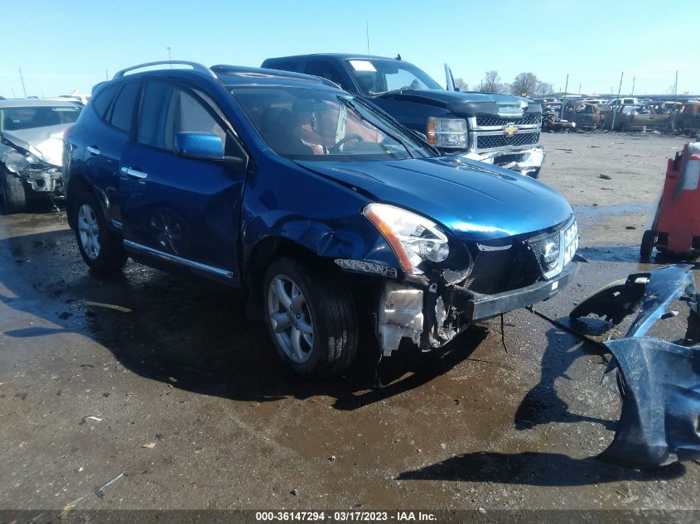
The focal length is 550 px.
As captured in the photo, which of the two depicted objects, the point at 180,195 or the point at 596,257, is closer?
the point at 180,195

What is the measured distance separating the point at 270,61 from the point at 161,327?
5.72m

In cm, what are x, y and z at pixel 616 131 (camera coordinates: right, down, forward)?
(1525, -748, 3117)

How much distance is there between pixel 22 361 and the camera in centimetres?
364

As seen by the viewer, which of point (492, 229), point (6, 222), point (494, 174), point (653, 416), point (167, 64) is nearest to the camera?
point (653, 416)

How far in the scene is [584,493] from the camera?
2.37 m

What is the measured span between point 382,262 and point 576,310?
2.06 metres

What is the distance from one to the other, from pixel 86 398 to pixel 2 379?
2.26 ft

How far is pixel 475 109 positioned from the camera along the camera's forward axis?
6.44m

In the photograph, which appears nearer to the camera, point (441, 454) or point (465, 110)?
point (441, 454)

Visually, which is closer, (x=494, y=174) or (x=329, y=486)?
(x=329, y=486)

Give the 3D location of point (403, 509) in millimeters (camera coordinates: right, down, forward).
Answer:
(222, 1039, 2287)

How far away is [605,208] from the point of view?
882 centimetres

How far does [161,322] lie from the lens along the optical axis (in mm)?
4262

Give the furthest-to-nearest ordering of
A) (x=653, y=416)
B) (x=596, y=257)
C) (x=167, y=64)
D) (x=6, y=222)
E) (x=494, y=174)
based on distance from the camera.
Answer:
(x=6, y=222) → (x=596, y=257) → (x=167, y=64) → (x=494, y=174) → (x=653, y=416)

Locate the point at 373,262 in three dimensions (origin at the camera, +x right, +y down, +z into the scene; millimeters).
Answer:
(115, 4, 2703)

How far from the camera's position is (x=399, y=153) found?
155 inches

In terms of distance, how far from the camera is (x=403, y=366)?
11.5 feet

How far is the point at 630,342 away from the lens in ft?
7.85

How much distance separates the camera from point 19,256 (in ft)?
20.7

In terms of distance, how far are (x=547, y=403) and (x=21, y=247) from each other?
6.40 meters

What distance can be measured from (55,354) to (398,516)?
2.70 meters

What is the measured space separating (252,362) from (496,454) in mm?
1664
